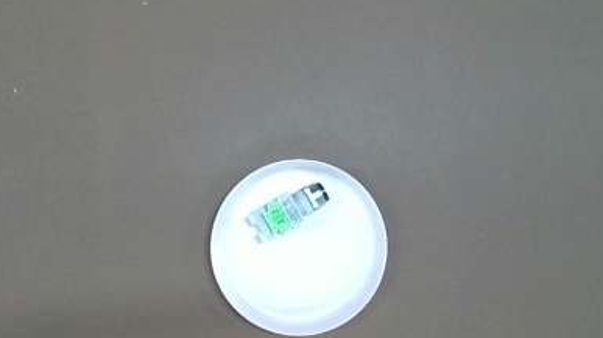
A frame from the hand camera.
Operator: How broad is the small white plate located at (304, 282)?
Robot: Somewhere near 18.4 cm.
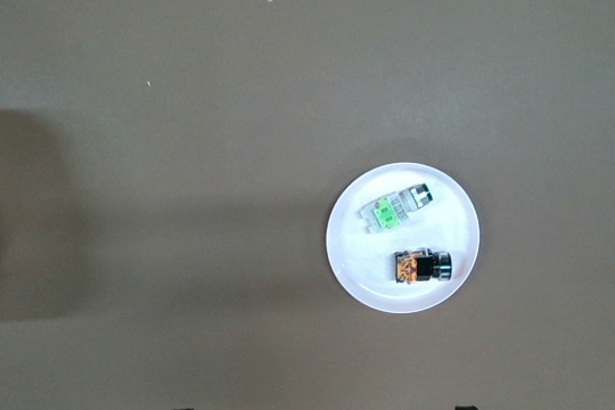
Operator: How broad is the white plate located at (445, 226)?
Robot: Somewhere near 18.4 cm.
